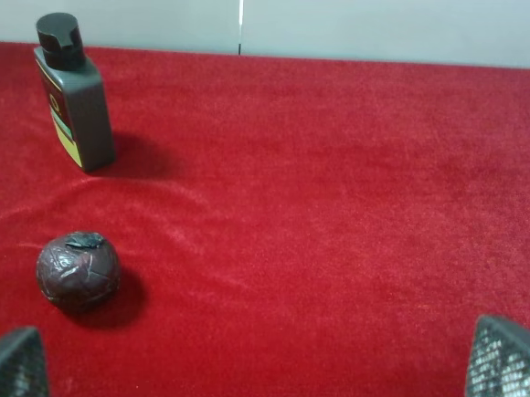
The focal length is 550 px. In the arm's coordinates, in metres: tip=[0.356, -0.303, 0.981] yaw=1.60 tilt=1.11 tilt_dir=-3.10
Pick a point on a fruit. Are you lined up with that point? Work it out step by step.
Fruit: pixel (79, 266)
Going straight down, the gripper lands: below the image
Error right in the image: about -0.120 m
Error up in the image: about 0.175 m
Image right, in the arm's axes = (cos(yaw), sin(yaw)) = (cos(1.60), sin(1.60)) = (-0.029, 1.000)
Image up, in the arm's axes = (-sin(yaw), cos(yaw)) = (-1.000, -0.029)
Move = error right * image right + error up * image up = -0.120 * (-0.029, 1.000) + 0.175 * (-1.000, -0.029) = (-0.172, -0.125) m
Target = tip + move = (0.356, -0.303) + (-0.172, -0.125) = (0.184, -0.428) m
Length of the move = sqrt((-0.172)^2 + (-0.125)^2) = 0.213 m
Lined up (within 0.02 m)? 0.213 >= 0.02, so no
